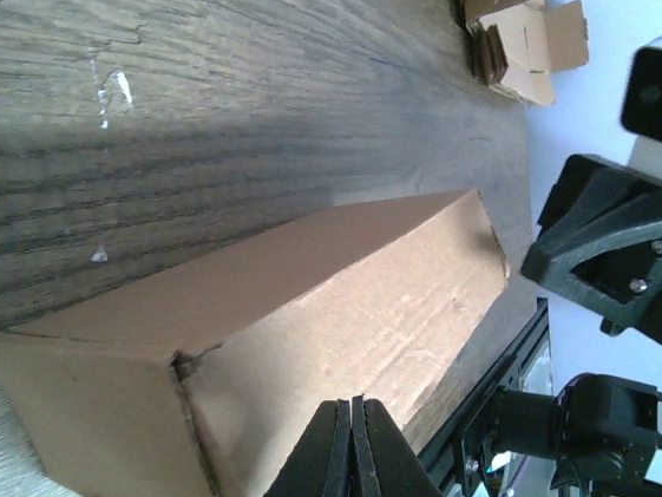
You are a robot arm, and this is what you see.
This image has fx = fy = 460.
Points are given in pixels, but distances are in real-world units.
Euclidean distance pixel (431, 96) to pixel (622, 193):
22.2 centimeters.
pixel (520, 344) depth from viewpoint:
60.7 centimeters.
relative depth pixel (325, 193) wrt pixel (35, 363):
15.3 centimeters.
pixel (622, 193) or pixel (600, 462) in front:
Pixel (622, 193).
nearer item, pixel (372, 215) vs pixel (431, 96):
Pixel (372, 215).
pixel (35, 363) to pixel (600, 462) straight line:
43.3 centimeters.
